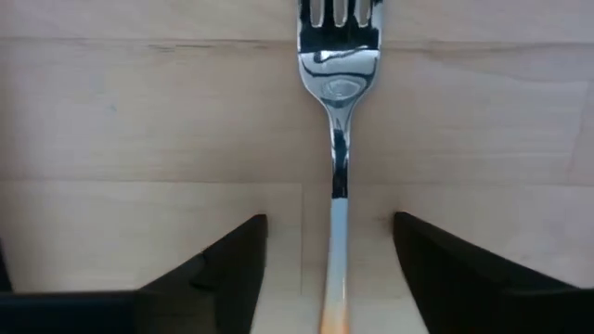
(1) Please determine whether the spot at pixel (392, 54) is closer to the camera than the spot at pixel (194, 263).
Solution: nope
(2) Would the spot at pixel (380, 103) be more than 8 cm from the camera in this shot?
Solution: yep
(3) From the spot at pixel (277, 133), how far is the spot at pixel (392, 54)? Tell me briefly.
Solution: Around 4.6 cm.
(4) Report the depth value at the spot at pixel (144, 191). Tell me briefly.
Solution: It's about 11.0 cm away.
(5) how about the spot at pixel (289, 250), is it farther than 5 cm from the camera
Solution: yep
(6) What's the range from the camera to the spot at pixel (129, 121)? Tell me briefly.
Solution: 10.4 cm from the camera.
